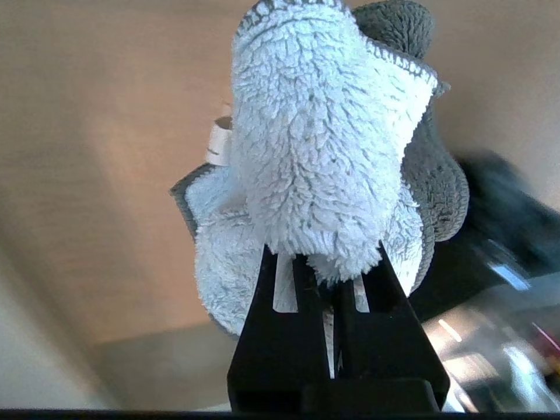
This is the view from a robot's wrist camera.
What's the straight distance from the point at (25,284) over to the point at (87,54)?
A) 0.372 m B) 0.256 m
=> B
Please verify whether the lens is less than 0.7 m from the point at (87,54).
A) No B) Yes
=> B
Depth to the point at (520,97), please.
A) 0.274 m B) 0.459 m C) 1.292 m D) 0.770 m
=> B
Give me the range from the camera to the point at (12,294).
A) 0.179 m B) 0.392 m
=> B
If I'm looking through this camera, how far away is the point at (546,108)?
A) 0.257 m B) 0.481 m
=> B
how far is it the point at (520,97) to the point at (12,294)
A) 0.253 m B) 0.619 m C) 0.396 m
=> B
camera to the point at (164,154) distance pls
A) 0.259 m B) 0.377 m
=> B
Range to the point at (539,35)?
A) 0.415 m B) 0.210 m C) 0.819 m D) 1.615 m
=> A
